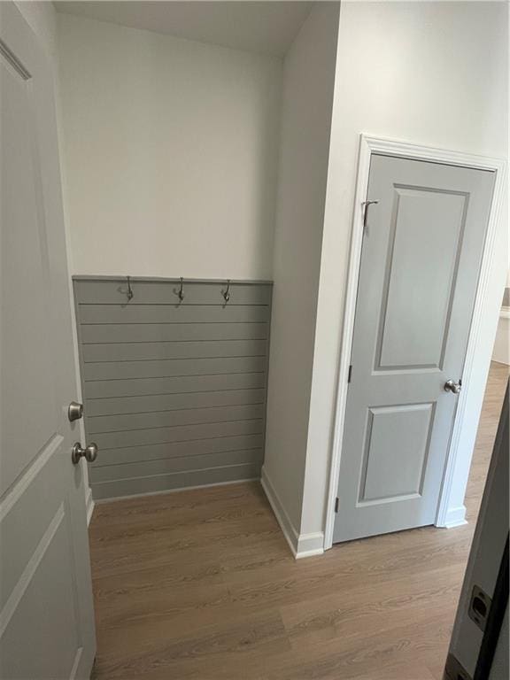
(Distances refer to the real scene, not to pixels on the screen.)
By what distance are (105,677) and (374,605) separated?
1.18m

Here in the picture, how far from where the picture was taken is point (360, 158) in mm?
1514

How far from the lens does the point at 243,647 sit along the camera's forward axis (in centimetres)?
144

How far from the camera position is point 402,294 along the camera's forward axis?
68.1 inches

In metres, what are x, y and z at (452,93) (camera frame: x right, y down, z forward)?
(0.90, -1.13, 1.59)

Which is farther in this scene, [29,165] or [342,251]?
[342,251]

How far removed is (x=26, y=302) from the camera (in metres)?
0.81

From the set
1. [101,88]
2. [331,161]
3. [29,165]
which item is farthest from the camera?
[101,88]

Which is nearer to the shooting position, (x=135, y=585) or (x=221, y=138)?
(x=135, y=585)

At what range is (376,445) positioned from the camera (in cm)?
190

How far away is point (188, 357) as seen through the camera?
223 cm

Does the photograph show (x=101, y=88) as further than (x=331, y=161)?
Yes

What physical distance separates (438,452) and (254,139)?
2141mm

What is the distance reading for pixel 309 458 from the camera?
71.1 inches

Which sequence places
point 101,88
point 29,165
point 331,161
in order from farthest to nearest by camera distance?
1. point 101,88
2. point 331,161
3. point 29,165

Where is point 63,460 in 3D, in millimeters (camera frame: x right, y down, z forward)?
(-561, 354, 1015)

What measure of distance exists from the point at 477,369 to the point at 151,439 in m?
2.03

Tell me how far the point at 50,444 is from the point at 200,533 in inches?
55.8

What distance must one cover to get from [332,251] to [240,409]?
4.25 feet

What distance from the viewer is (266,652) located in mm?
1426

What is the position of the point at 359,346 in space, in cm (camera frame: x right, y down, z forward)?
(52, 3, 174)

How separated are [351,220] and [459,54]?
88 centimetres

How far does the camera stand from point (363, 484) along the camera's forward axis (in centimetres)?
194
